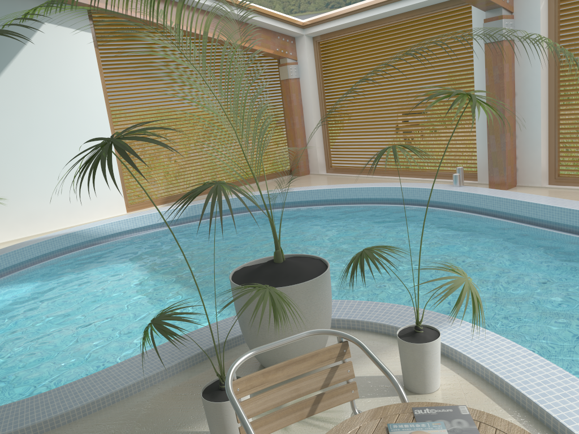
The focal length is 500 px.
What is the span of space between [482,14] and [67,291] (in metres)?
7.11

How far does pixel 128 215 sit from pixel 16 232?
1.79 meters

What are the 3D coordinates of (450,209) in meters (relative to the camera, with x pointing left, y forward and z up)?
(-2.54, 7.91, 0.11)

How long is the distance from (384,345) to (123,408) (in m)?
1.74

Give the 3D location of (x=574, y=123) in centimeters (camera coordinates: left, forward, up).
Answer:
(-420, 740, 138)

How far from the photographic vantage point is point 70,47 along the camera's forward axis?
855cm

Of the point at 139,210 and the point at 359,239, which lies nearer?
the point at 359,239

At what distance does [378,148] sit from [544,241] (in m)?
5.01

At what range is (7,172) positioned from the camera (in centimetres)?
816

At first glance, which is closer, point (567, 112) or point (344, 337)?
point (344, 337)

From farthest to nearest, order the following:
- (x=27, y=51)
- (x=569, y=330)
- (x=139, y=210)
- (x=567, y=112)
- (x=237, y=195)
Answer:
(x=567, y=112)
(x=139, y=210)
(x=27, y=51)
(x=569, y=330)
(x=237, y=195)

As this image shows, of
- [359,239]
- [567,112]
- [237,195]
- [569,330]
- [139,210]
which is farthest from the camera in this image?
[567,112]

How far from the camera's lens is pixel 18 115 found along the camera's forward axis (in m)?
8.18

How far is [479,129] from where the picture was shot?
811cm

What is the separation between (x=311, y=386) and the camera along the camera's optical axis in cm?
210

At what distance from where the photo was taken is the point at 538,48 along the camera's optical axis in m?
7.13

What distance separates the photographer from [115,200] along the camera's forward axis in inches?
366

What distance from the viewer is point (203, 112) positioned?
16491 millimetres

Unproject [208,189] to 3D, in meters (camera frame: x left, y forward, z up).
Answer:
(1.73, 10.67, 0.58)

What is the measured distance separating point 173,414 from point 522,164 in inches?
262

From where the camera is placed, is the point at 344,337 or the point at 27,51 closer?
the point at 344,337

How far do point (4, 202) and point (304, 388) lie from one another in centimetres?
777

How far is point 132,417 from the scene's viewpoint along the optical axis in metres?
2.97
